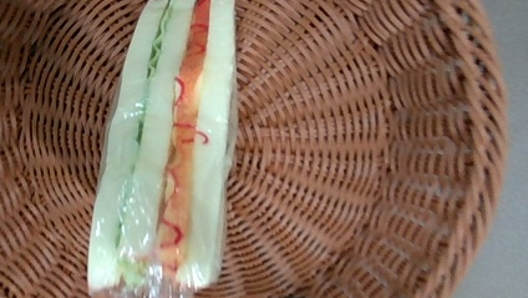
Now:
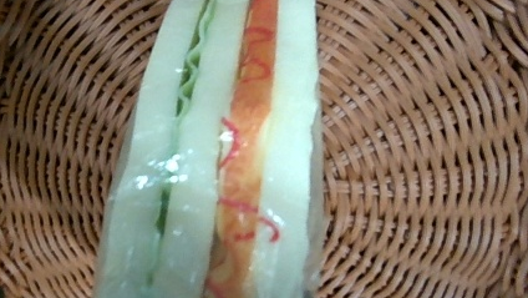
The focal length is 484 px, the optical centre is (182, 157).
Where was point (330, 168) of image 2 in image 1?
[256, 119]
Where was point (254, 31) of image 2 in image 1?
[197, 26]
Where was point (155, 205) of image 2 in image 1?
[134, 125]
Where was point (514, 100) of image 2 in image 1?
[376, 69]
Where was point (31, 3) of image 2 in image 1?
[47, 14]
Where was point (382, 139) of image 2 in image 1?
[289, 97]
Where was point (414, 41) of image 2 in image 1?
[306, 31]
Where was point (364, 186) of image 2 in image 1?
[279, 131]
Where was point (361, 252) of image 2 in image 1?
[281, 178]
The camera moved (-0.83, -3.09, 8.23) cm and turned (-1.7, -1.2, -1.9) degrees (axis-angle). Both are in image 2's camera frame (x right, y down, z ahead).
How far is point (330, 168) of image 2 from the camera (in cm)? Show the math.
Same point in image 1: (256, 119)
Lens distortion: small
Corrected for the turn = (256, 119) rotated by (1.7, 1.2, 1.9) degrees = (268, 107)
Shift in x = 268 − 330 = -62 px
Pixels from centre = 268 − 182 = 86 px
Depth = (focal length × move right − pixels from centre × move ahead) / shift = (484 × (-0.83) − 86 × 8.23) / (-62) = (-401.72 − 707.78) / (-62) = -1109.5 / (-62) = 17.9 cm
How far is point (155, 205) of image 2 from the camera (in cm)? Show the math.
Same point in image 1: (134, 125)
Lens distortion: small
Corrected for the turn = (134, 125) rotated by (1.7, 1.2, 1.9) degrees = (145, 109)
Shift in y = 109 − 205 = -96 px
Pixels from centre = 109 − 157 = -48 px
Depth = (focal length × move down − pixels from centre × move ahead) / shift = (484 × (-3.09) − (-48) × 8.23) / (-96) = (-1495.56 − (-395.04)) / (-96) = -1100.52 / (-96) = 11.5 cm
